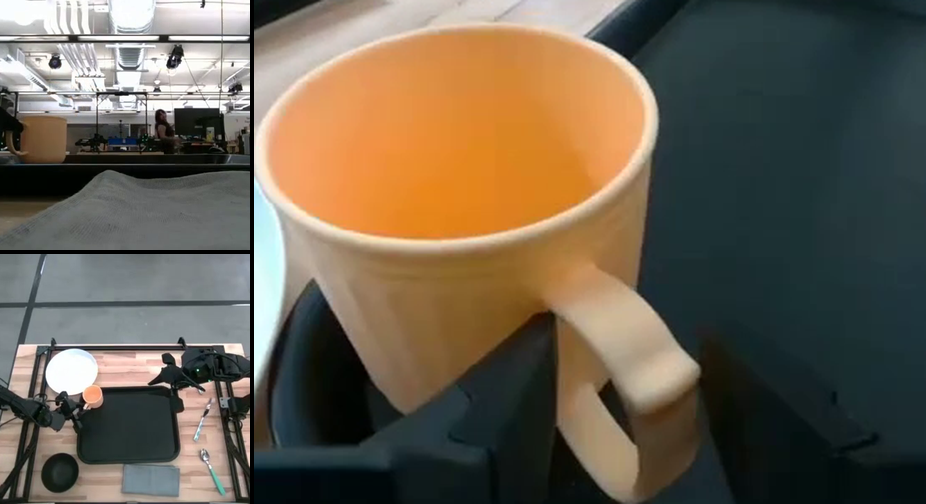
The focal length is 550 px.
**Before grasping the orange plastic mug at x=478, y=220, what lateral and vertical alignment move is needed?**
4.3 centimetres to the left, 0.1 centimetres up

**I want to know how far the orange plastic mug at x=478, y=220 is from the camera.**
17.7 centimetres

